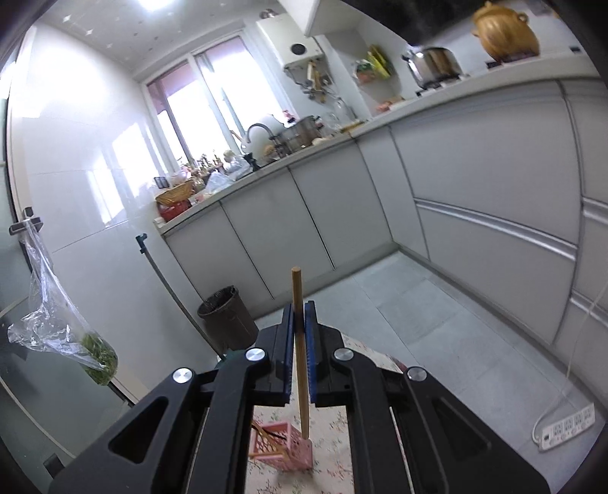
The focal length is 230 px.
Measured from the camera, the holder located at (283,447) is 11.2 in away.
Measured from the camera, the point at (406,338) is 32.0 in away.
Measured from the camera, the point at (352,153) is 46.9 in away.
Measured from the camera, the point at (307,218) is 50.3 in away.
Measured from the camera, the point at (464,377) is 20.5 in away.
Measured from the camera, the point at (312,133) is 51.7 in away.
